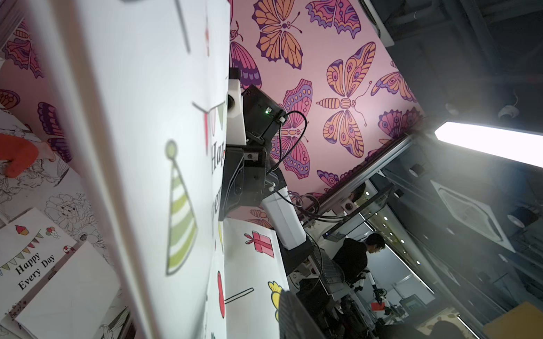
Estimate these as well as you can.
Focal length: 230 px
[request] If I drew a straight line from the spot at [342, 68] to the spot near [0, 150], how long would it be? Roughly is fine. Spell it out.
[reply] nine hundred twelve millimetres
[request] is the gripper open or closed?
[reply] i can't tell, since the gripper's fingers aren't clearly visible in this photo.
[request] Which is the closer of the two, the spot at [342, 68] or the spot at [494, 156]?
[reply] the spot at [494, 156]
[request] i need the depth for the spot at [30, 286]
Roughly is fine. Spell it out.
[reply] three hundred seventy-nine millimetres
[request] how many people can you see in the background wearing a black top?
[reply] just one
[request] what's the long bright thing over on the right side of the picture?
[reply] it's a ceiling light that's switched on.
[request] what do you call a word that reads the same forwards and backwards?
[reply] it's called a palindrome, like 'level'.
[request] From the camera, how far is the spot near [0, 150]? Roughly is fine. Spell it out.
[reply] four hundred sixty-five millimetres
